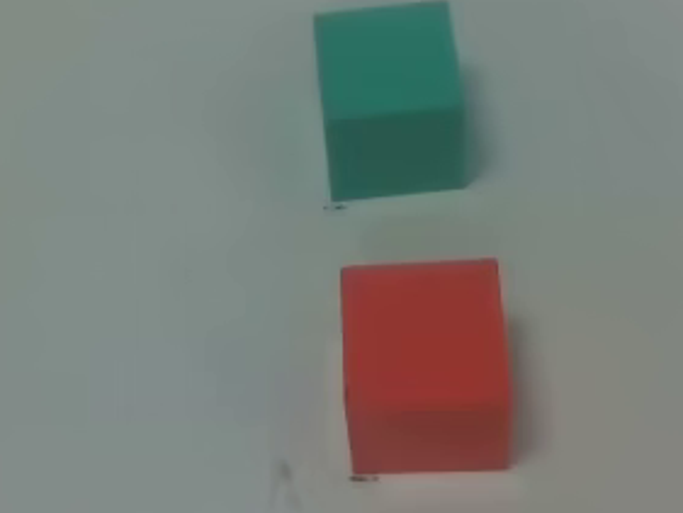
From where this photo was taken, how far away is the teal cube near (390,98)?
roughly 39.4 cm

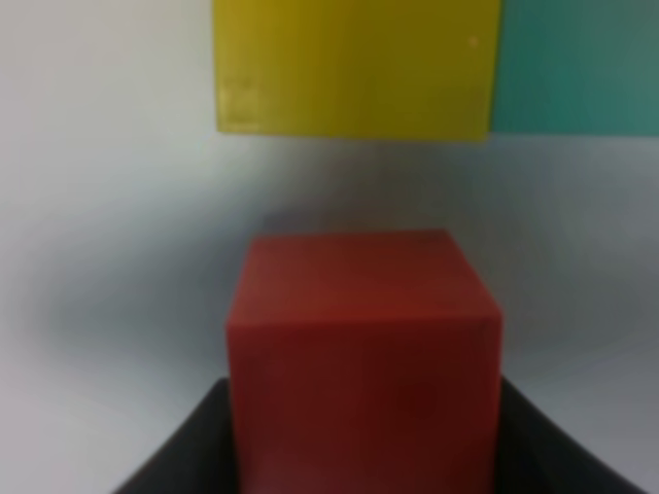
From where this photo was taken, how far away is the red cube near (359,340)?
roughly 9.8 cm

